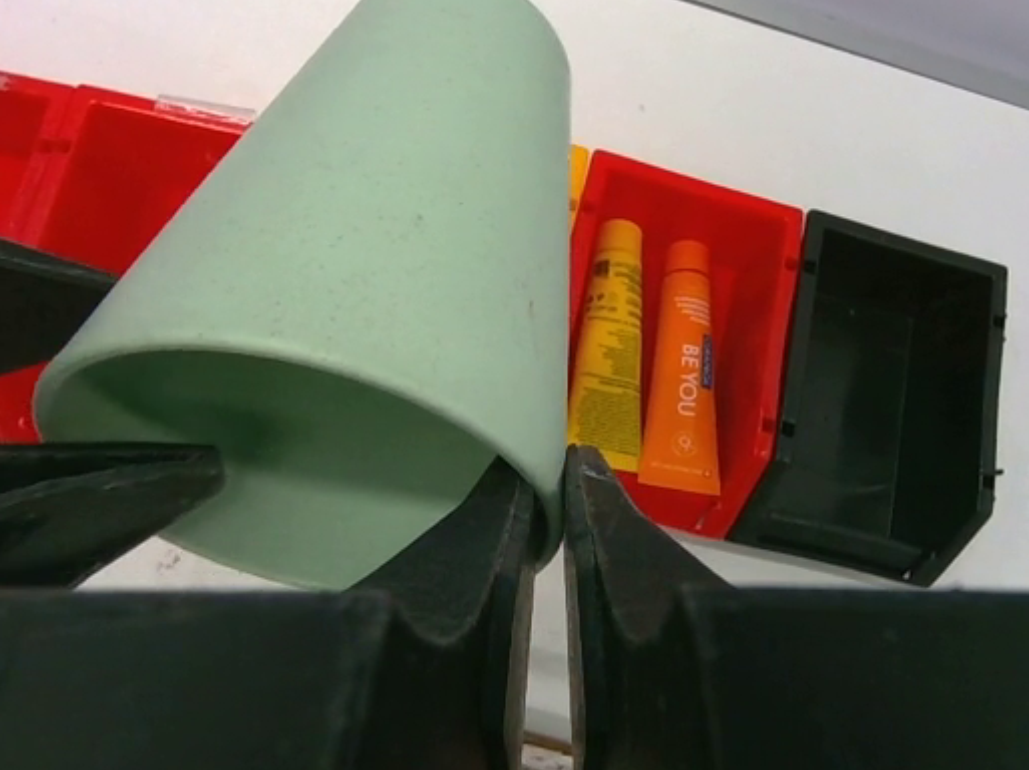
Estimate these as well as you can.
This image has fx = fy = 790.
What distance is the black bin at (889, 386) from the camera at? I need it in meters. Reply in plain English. From the lens, the black bin at (889, 386) is about 0.492 m away.
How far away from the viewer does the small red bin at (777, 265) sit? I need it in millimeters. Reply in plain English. From the viewpoint of this photo, the small red bin at (777, 265) is 424 mm away.
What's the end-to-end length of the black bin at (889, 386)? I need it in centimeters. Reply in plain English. Measured end to end, the black bin at (889, 386) is approximately 18.2 cm.
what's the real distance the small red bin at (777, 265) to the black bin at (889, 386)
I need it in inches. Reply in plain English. A straight line from the small red bin at (777, 265) to the black bin at (889, 386) would be 5.1 in long.
